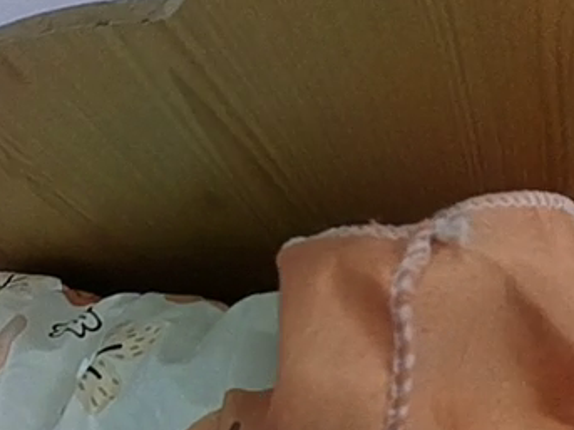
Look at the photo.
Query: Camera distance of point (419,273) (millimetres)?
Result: 79mm.
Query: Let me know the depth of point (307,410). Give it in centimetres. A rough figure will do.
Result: 8cm.
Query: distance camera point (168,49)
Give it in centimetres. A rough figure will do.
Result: 13cm.
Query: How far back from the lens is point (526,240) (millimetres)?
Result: 83mm.
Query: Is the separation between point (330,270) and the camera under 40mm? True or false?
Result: False.
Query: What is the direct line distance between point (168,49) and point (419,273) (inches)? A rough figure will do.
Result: 3in.
